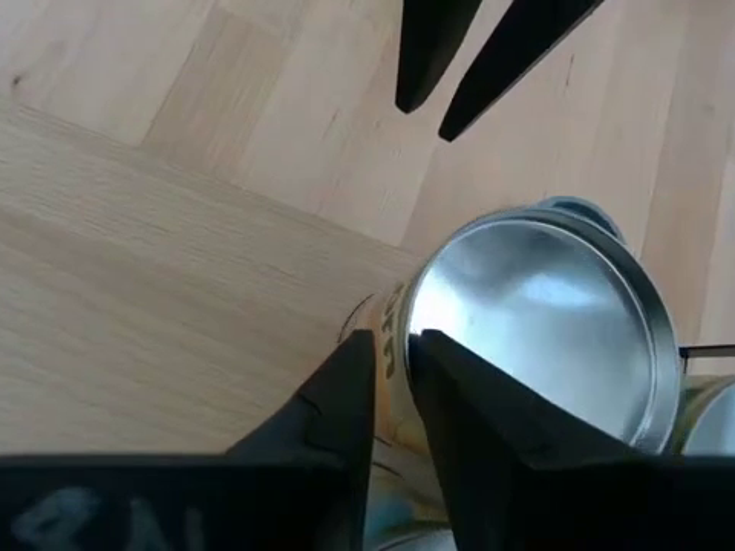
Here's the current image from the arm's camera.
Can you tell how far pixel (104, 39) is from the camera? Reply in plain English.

Somewhere near 24.7 cm.

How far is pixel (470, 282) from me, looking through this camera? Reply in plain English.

11.9 cm or so.

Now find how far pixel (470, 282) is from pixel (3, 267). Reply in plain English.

About 16.7 cm.

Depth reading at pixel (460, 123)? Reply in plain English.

Around 11.3 cm.

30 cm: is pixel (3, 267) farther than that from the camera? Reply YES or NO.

NO

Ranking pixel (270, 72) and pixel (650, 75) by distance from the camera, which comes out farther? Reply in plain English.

Pixel (650, 75) is farther.

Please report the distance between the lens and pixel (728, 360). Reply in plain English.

29.7 cm.

